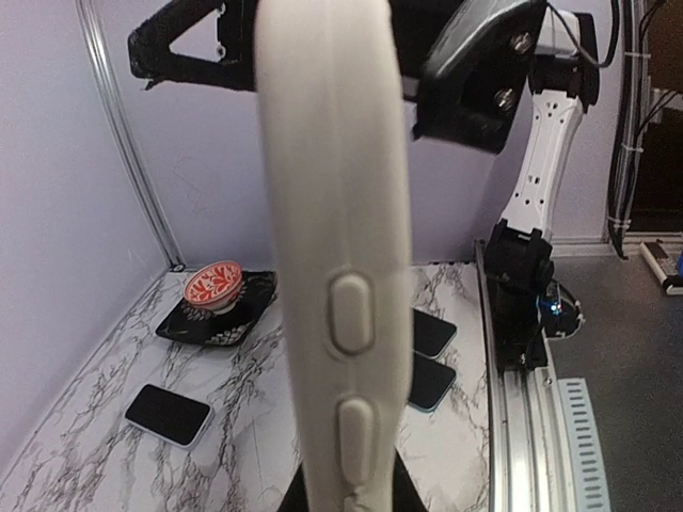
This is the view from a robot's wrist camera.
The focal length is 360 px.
Point 34,216 sits 49 cm from the camera.
Measured from the camera, point 425,486 is 32 cm away.
The real-world distance between point 425,486 and point 129,121 is approximately 88 cm.
